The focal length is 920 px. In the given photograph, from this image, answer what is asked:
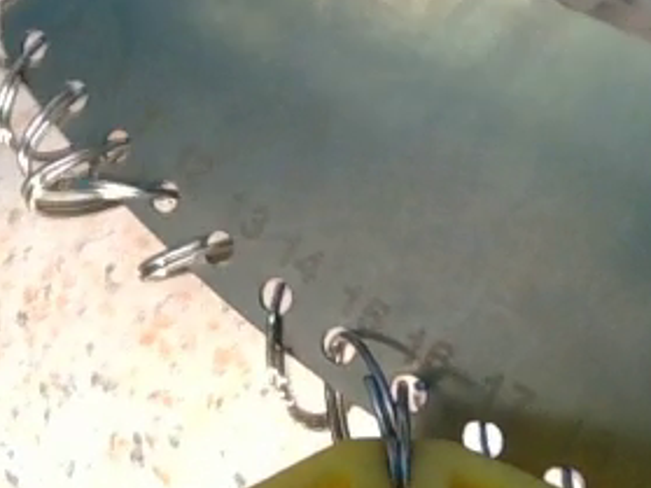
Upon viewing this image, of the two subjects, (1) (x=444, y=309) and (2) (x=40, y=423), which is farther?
(2) (x=40, y=423)

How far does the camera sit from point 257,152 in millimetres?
128

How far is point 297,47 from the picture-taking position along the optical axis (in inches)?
4.83

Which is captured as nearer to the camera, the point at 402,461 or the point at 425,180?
the point at 402,461

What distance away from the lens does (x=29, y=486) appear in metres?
0.191

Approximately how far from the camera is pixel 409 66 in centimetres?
11.7

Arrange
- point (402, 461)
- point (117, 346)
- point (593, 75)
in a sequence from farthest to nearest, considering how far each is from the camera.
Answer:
point (117, 346) > point (593, 75) > point (402, 461)

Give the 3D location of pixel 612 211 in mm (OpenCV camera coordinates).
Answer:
(34, -4, 108)

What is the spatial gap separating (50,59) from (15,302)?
0.195 ft

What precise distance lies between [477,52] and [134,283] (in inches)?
3.08

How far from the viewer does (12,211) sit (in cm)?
17.4

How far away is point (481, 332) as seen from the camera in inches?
4.55

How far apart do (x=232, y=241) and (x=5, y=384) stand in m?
0.080

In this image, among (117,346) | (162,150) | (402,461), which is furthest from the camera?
(117,346)

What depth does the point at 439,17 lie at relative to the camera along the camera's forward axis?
0.115 metres

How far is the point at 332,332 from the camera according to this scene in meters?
0.126

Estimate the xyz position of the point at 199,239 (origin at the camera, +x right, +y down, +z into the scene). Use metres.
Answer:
(-0.018, -0.001, 0.134)

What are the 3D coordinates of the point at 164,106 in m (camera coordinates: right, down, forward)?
(-0.023, -0.020, 0.132)

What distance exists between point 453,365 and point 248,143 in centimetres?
4.1

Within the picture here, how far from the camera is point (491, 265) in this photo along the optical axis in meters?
0.115

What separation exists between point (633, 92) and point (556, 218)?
1.8 centimetres

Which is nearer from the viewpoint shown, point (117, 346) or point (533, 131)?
point (533, 131)
